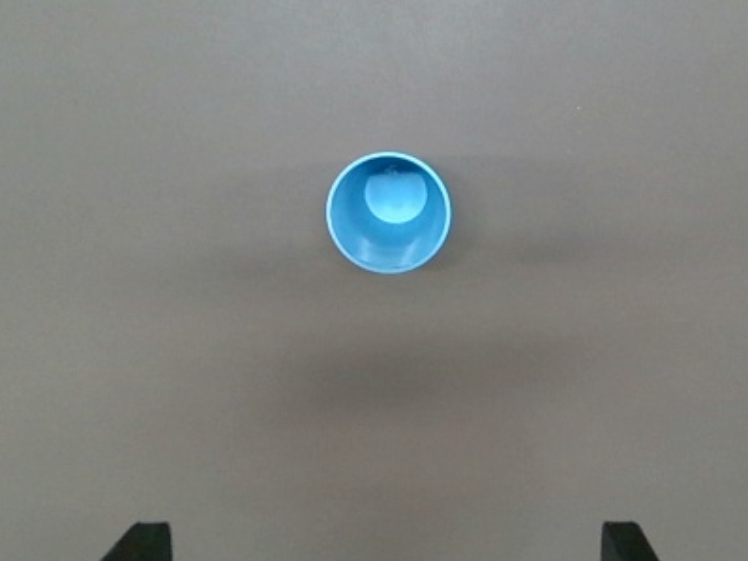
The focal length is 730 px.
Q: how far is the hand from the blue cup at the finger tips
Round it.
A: Around 41 cm to the blue cup.
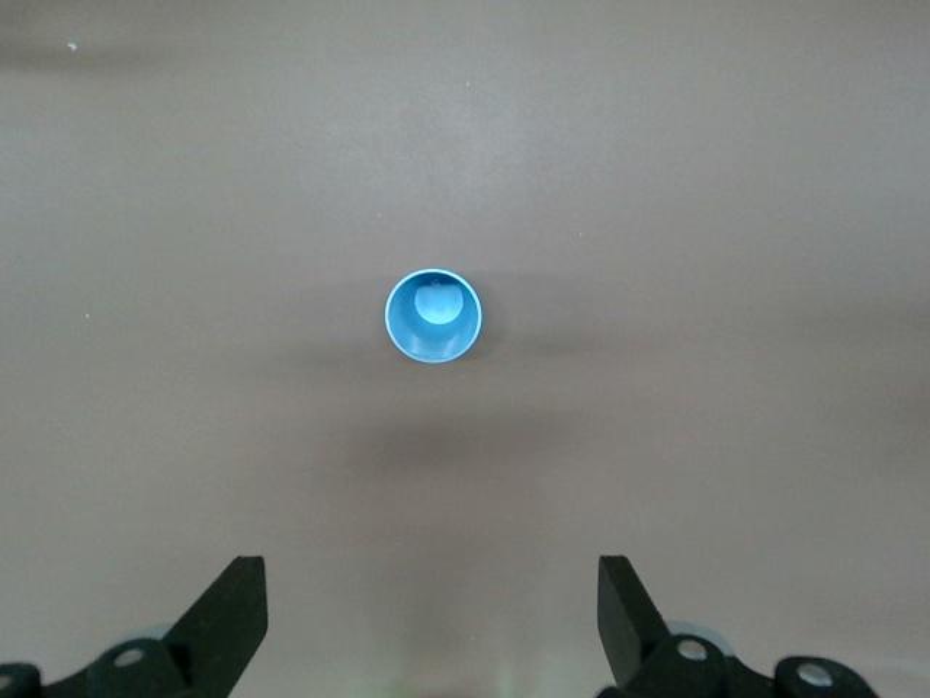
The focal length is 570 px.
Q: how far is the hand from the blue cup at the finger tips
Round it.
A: Around 41 cm to the blue cup.
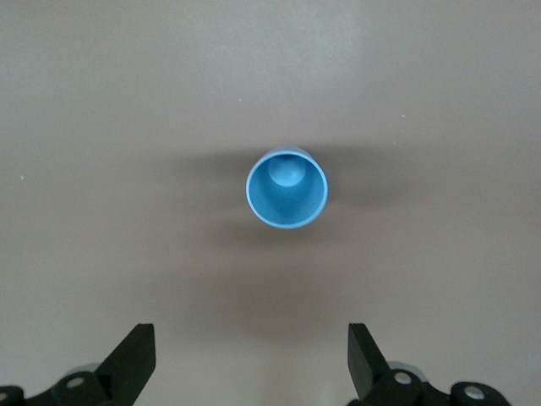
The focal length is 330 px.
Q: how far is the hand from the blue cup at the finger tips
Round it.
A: Around 27 cm to the blue cup.
